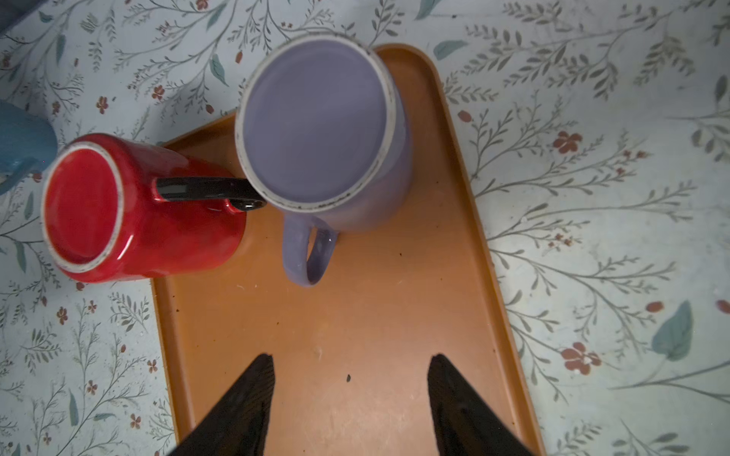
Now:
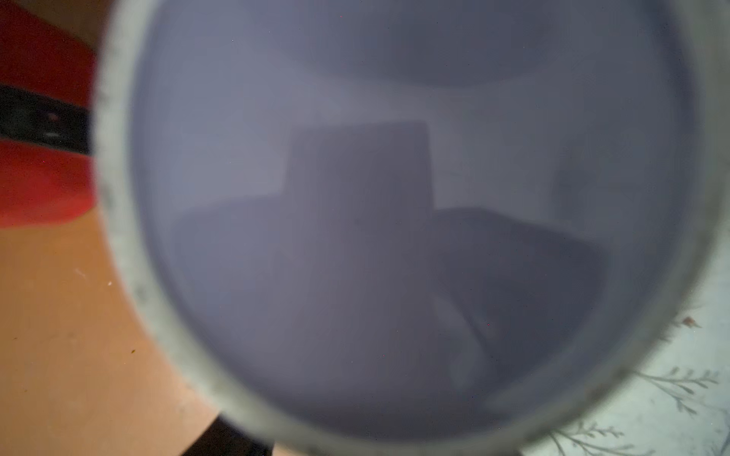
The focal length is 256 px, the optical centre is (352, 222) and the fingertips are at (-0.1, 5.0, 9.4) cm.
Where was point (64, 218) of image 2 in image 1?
[227, 254]
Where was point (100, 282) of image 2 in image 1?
[251, 289]
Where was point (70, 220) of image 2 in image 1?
[228, 259]
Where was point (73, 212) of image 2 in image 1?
[229, 253]
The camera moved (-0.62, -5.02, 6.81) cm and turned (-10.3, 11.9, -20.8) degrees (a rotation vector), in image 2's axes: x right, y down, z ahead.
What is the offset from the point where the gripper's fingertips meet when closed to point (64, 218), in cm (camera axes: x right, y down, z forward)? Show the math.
Match in image 1: (227, 254)
Lens distortion: small
Corrected for the turn = (227, 254) rotated by (10.3, -11.9, 20.8) degrees = (157, 146)
Parallax in x = 157 - 64 = 93 px
Pixels from centre = 157 - 352 = -195 px
Depth = (focal length * move right - pixels from centre * move ahead) / parallax = (256 * (-0.62) - (-195) * 6.81) / 93 = (-158.72 - (-1327.95)) / 93 = 1169.23 / 93 = 12.6 cm
Right of the camera = (x - centre x) * depth / focal length = (64 - 352) * 12.6 / 256 = -14.2 cm
Down from the camera = (y - centre y) * depth / focal length = (218 - 222) * 12.6 / 256 = -0.2 cm
From the fingertips = (right, down, depth) - fingertips = (-14.2, -0.2, 12.6) - (-0.1, 5.0, 9.4) = (-14.1, -5.2, 3.2) cm
Would the fingertips close on that exact spot? no
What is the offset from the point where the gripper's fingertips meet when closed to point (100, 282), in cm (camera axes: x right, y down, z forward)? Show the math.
Match in image 1: (251, 289)
Lens distortion: small
Corrected for the turn = (251, 289) rotated by (10.3, -11.9, 20.8) degrees = (175, 193)
Parallax in y = 193 - 282 = -89 px
Pixels from centre = 193 - 222 = -29 px
Depth = (focal length * move down - pixels from centre * move ahead) / parallax = (256 * (-5.02) - (-29) * 6.81) / (-89) = (-1285.12 - (-197.49)) / (-89) = -1087.63 / (-89) = 12.2 cm
Right of the camera ≈ -12.0 cm
Down from the camera ≈ 2.7 cm
From the fingertips = (right, down, depth) - fingertips = (-12.0, 2.7, 12.2) - (-0.1, 5.0, 9.4) = (-11.9, -2.3, 2.8) cm
Would the fingertips close on that exact spot? no
